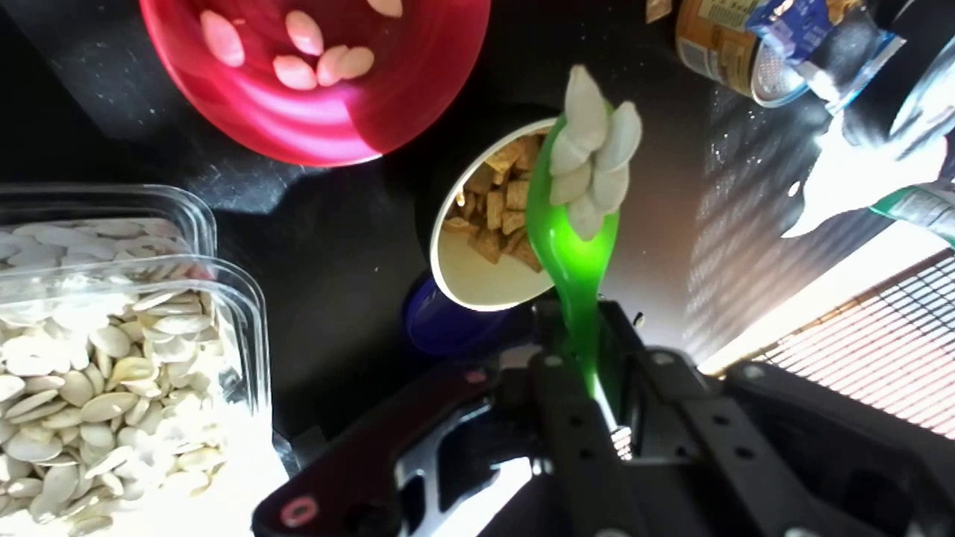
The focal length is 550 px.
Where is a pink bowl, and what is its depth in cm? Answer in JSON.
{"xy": [288, 127], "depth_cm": 22.4}
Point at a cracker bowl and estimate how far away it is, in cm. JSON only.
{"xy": [484, 294], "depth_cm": 30.5}
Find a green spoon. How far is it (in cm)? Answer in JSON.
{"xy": [575, 259], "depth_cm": 15.7}
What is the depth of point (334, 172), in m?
0.281
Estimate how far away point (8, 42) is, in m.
0.186
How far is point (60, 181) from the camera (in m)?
0.219
